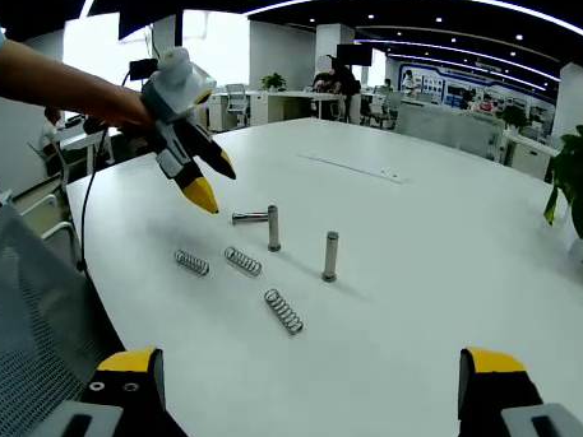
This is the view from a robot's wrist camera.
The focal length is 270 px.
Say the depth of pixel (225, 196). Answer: ~48.8 cm
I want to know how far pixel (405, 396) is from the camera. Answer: ~16.3 cm
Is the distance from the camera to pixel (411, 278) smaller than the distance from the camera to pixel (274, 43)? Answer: yes
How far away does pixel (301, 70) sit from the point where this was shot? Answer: ~573.6 cm
